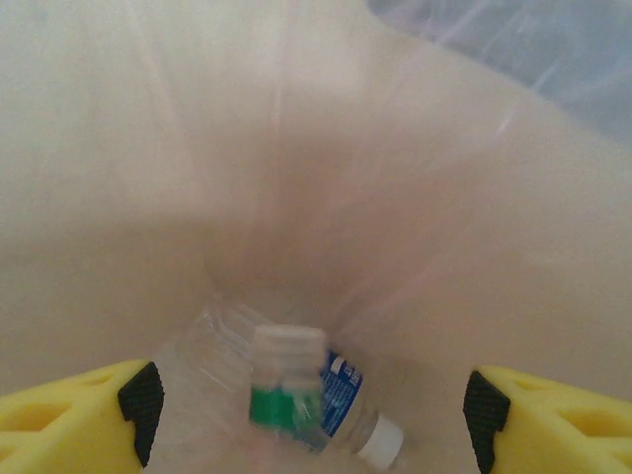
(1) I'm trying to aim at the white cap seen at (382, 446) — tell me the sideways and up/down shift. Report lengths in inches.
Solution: right by 1.8 inches / down by 6.1 inches
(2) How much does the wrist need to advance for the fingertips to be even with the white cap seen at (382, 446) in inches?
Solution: around 3.7 inches
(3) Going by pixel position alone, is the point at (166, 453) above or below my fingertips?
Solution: below
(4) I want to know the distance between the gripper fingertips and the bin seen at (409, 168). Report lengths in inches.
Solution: around 8.2 inches
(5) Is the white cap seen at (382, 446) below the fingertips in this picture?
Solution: yes
